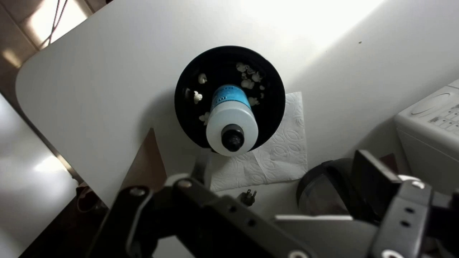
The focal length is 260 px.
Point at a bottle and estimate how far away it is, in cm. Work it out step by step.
Location: (231, 130)
Edge pixels: (208, 120), (255, 120)
Size in the image = 255 - 208 = 47 px
True size ≈ 5.6 cm
Distance from the camera = focal length · true size / size in the image = 260 · 5.6 / 47 = 31.0 cm
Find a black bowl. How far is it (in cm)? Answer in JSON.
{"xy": [214, 63], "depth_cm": 44.5}
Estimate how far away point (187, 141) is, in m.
0.512
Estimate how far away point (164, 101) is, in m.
0.486
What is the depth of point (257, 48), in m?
0.456
